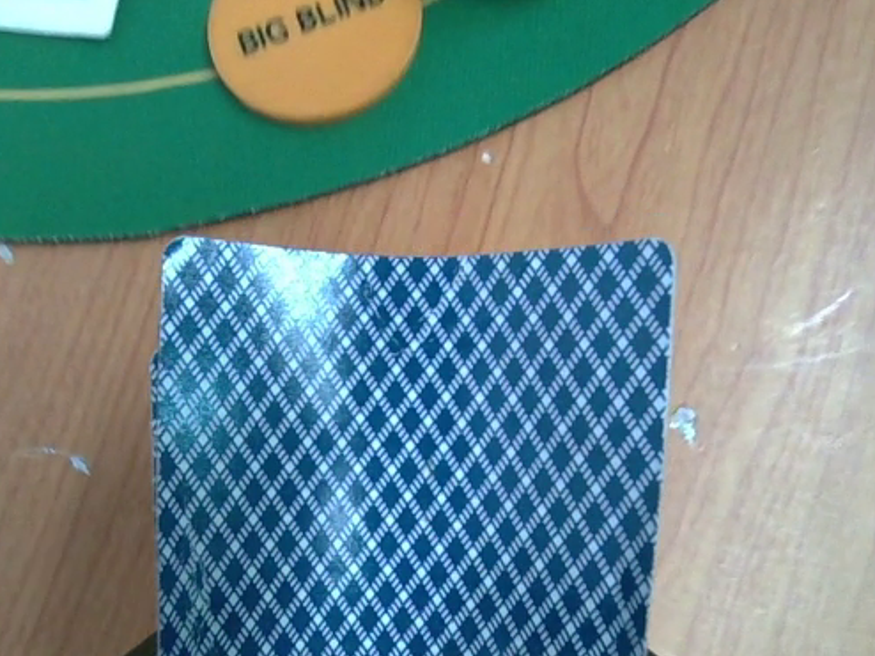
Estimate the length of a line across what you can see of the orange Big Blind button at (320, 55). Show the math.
Real span ≈ 4.6 cm
Edge pixels: (211, 55), (413, 55)
Span in pixels = 413 - 211 = 202 px
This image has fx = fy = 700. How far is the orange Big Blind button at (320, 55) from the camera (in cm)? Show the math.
Distance = focal length · real span / span in pixels = 700 · 4.6 / 202 = 15.9 cm
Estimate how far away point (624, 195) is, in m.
0.15
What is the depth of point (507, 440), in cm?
7.6
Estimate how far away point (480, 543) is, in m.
0.08
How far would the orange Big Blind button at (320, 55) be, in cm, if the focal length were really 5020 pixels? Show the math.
Distance = focal length · real span / span in pixels = 5020 · 4.6 / 202 = 114.3 cm
